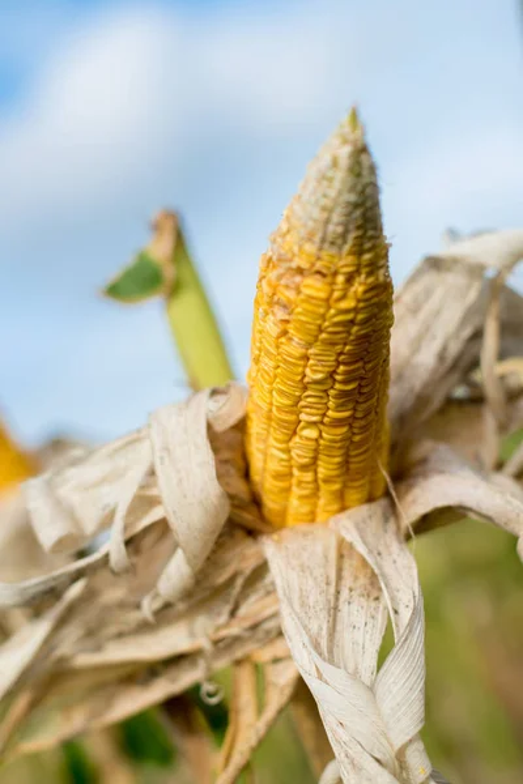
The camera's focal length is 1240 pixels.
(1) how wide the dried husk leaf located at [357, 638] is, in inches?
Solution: 2.0
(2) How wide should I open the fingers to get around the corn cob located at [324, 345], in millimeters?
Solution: 46
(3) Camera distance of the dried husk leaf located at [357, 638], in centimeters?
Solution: 46.5
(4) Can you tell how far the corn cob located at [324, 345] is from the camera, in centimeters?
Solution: 42.1
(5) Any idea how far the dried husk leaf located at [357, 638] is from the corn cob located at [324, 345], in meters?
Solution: 0.118
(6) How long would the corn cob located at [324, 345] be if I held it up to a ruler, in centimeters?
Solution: 14.1
